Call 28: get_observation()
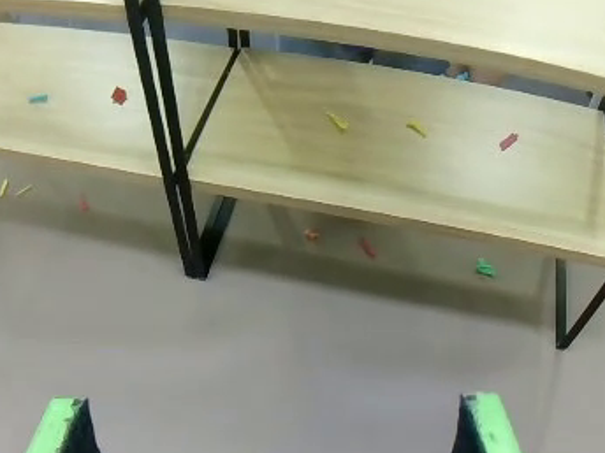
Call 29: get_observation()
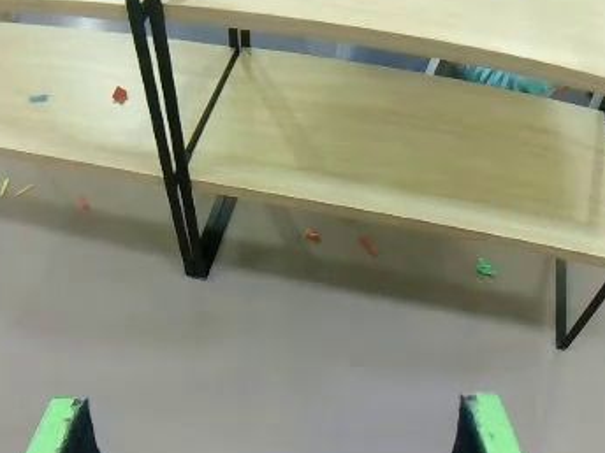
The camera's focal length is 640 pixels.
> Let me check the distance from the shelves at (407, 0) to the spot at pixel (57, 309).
Approximately 478 millimetres
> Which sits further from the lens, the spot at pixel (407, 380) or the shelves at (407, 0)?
The spot at pixel (407, 380)
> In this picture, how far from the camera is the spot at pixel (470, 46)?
Approximately 384 millimetres
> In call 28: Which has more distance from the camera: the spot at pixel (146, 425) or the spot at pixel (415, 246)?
The spot at pixel (415, 246)
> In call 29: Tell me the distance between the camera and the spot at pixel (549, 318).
Approximately 655 millimetres
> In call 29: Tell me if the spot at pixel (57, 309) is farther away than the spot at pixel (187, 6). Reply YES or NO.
YES
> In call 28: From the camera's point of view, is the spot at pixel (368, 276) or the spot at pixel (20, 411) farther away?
The spot at pixel (368, 276)
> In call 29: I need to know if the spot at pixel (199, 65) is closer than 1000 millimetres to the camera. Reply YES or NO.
YES
